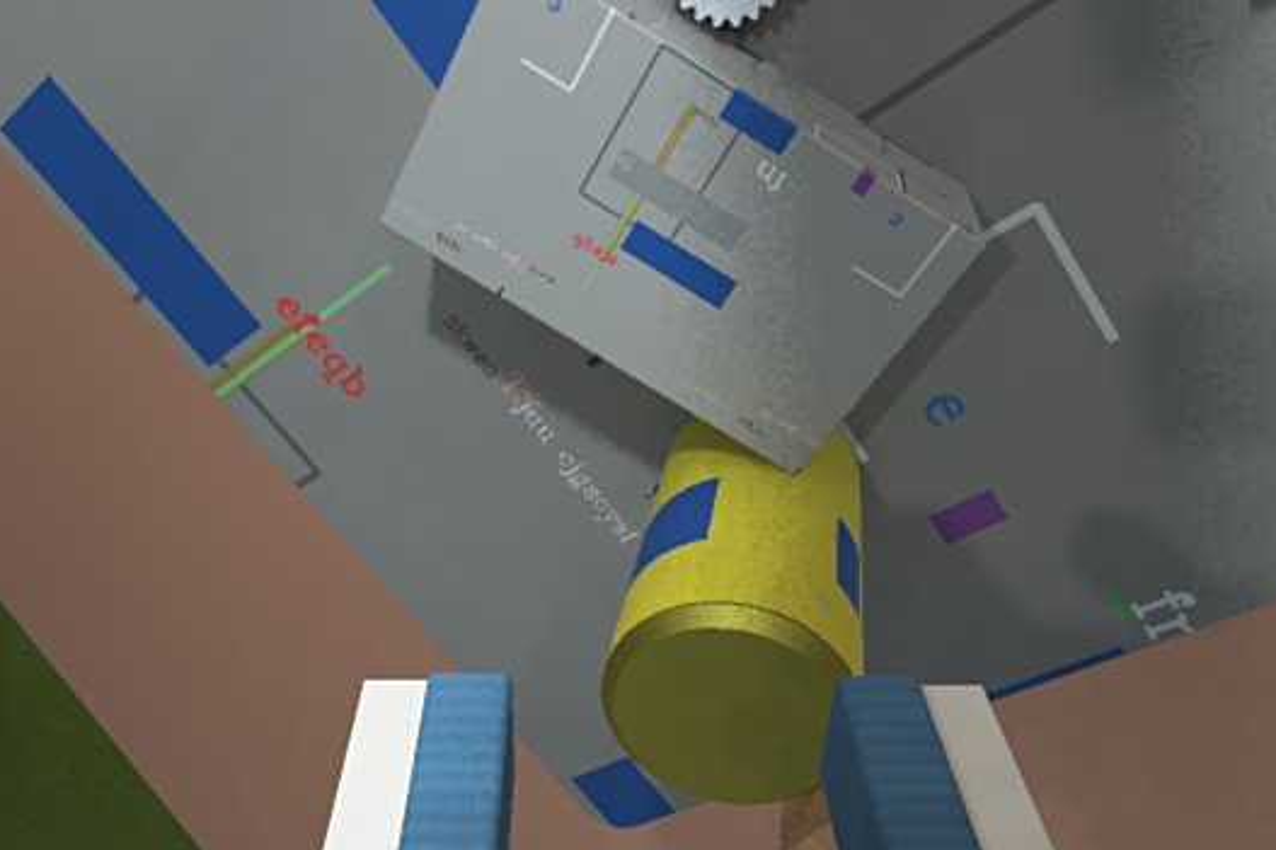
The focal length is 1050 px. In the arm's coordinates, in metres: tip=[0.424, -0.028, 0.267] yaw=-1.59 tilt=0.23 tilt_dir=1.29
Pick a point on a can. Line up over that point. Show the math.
Can: pixel (739, 621)
Going straight down, the gripper lands at: (773, 226)
Offset right in the image ≈ 0.002 m
Offset up in the image ≈ -0.075 m
Image right, in the arm's axes = (cos(yaw), sin(yaw)) = (cos(-1.59), sin(-1.59)) = (-0.019, -1.000)
Image up, in the arm's axes = (-sin(yaw), cos(yaw)) = (1.000, -0.019)
Move = offset right * image right + offset up * image up = 0.002 * (-0.019, -1.000) + (-0.075) * (1.000, -0.019) = (-0.075, -0.001) m
Goal = tip + move = (0.424, -0.028) + (-0.075, -0.001) = (0.349, -0.029) m
Length of the move = sqrt((-0.075)^2 + (-0.001)^2) = 0.075 m
Lined up before moving (within 0.02 m)? 0.075 >= 0.02, so no
